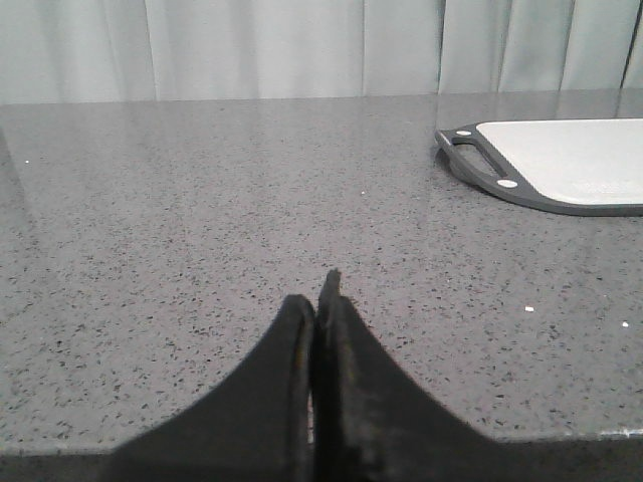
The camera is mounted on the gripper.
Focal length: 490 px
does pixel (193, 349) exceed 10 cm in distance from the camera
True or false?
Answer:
true
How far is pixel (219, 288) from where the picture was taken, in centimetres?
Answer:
28.2 cm
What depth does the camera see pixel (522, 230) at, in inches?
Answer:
13.3 in
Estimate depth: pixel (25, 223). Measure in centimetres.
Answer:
36.9 cm
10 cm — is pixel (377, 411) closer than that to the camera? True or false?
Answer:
true
